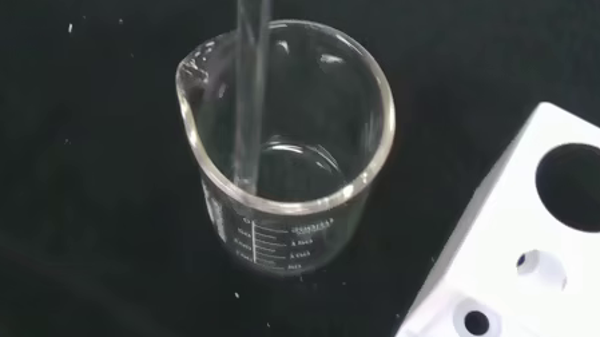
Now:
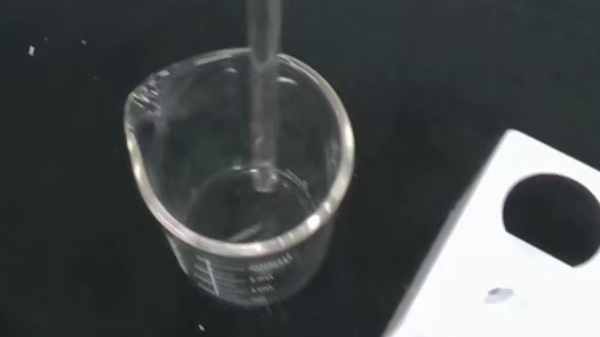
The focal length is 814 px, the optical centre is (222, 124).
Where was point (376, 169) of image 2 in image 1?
[405, 147]
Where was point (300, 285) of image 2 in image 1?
[332, 255]
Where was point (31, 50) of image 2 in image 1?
[70, 27]
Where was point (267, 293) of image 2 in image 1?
[304, 260]
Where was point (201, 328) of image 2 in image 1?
[235, 294]
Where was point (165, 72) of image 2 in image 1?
[210, 43]
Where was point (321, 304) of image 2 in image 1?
[352, 274]
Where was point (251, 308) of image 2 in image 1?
[285, 276]
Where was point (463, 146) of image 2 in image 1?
[490, 126]
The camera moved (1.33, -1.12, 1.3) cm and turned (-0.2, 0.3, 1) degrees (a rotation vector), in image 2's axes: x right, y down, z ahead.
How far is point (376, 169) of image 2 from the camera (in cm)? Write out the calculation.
Same point in image 1: (405, 147)
Lens distortion: small
Corrected for the turn = (405, 147) rotated by (0.2, -0.3, -1) degrees = (401, 141)
Shift in y = 141 - 169 = -28 px
Pixels from centre = 141 - 124 = 17 px
Depth = (focal length · move down - pixels from centre · move ahead) / shift = (814 · (-1.12) - 17 · 1.3) / (-28) = (-911.68 - 22.1) / (-28) = -933.78 / (-28) = 33.3 cm
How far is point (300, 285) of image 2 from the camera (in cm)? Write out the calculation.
Same point in image 1: (332, 255)
Lens distortion: small
Corrected for the turn = (332, 255) rotated by (0.2, -0.3, -1) degrees = (330, 250)
Shift in y = 250 - 285 = -35 px
Pixels from centre = 250 - 124 = 126 px
Depth = (focal length · move down - pixels from centre · move ahead) / shift = (814 · (-1.12) - 126 · 1.3) / (-35) = (-911.68 - 163.8) / (-35) = -1075.48 / (-35) = 30.7 cm
